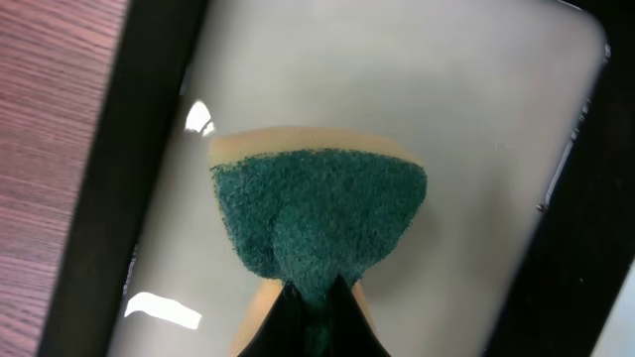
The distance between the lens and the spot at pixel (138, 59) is 105mm.
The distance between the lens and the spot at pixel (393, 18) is 138mm.
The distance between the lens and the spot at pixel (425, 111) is 143mm.
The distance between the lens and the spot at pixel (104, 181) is 109mm.
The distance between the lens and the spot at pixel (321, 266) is 88mm.
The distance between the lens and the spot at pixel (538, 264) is 143mm.
